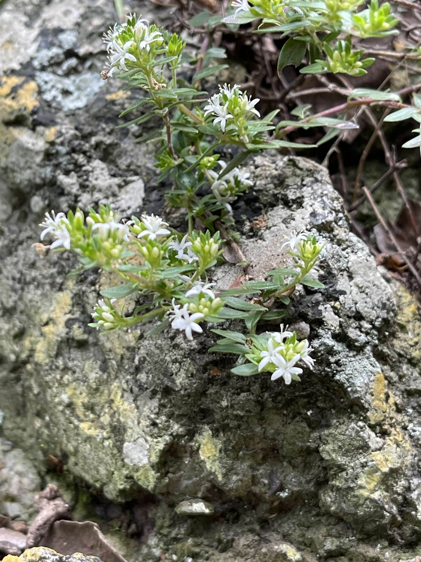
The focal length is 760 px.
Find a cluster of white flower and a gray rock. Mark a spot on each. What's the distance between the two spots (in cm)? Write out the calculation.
Cluster of white flower: pixel (130, 45), depth ≈ 37.0 cm
Gray rock: pixel (195, 507), depth ≈ 39.8 cm
Offset across the image ≈ 23.5 cm
Depth offset = 39.8 - 37.0 = 2.8 cm
Straight-line distance = sqrt(offset across the image^2 + depth offset^2) = sqrt(23.5^2 + 2.8^2) = 23.7 cm
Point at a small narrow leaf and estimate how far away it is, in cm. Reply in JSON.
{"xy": [374, 94], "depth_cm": 42.1}
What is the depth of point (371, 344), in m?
0.401
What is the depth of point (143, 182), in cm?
46.4
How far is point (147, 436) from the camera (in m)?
0.405
